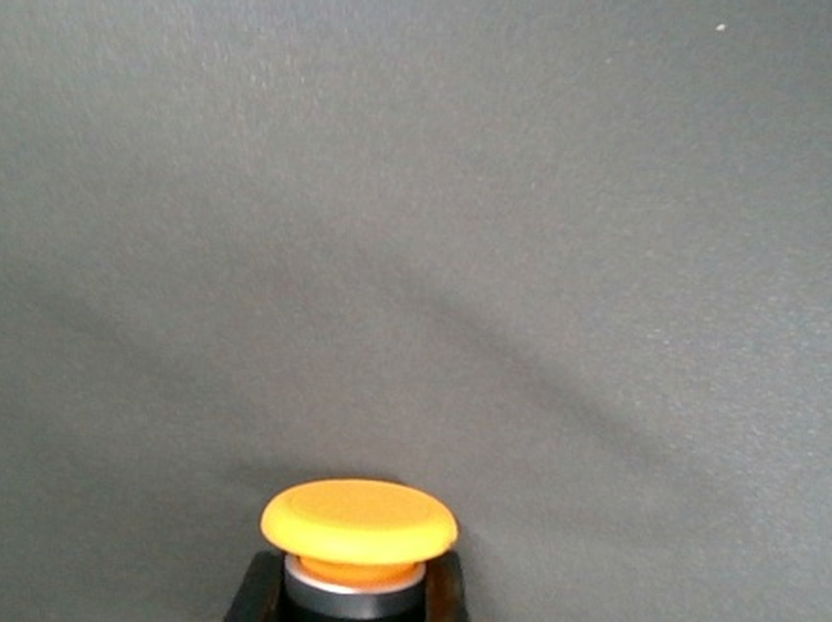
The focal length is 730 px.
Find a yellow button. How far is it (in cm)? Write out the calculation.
Location: (355, 532)
Endpoints: (263, 532), (455, 532)
Apparent size = 455 − 263 = 192 px
Real size ≈ 3.9 cm
Depth = focal length × real size ÷ apparent size = 730 × 3.9 ÷ 192 = 14.8 cm
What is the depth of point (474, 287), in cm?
16.7
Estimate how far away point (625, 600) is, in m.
0.168
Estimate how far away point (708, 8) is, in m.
0.164
